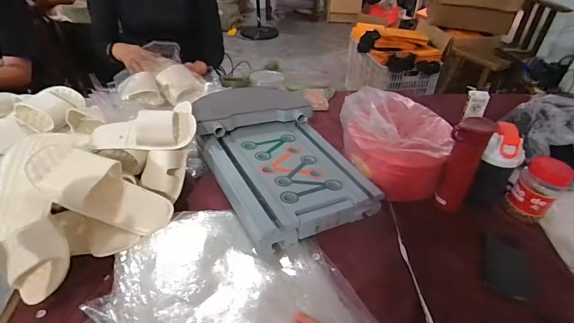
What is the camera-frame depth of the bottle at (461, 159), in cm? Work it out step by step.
Edge pixels: (483, 117), (443, 210)
True span parallel to the image plane ≈ 22.5 cm
Span in pixels = √((483 - 443)² + (210 - 117)²) = 101 px
Focal length ≈ 340 px
Depth = focal length · true span / span in pixels = 340 · 22.5 / 101 = 75.7 cm
